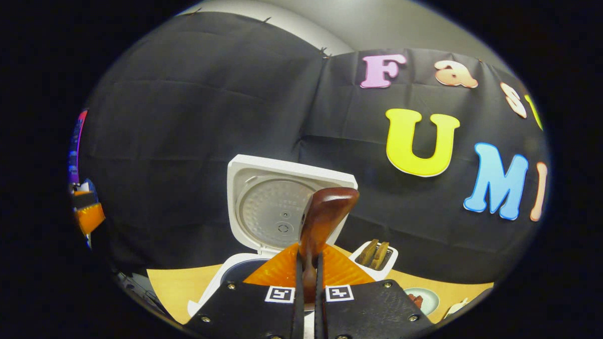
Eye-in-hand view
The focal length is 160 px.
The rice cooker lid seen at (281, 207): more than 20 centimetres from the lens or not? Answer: Yes.
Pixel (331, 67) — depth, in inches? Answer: 39.8
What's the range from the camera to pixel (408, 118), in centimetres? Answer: 57.7
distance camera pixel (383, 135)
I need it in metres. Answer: 0.669
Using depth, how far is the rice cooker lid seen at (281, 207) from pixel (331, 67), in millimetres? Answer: 1264
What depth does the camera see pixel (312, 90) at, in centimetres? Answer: 109.7
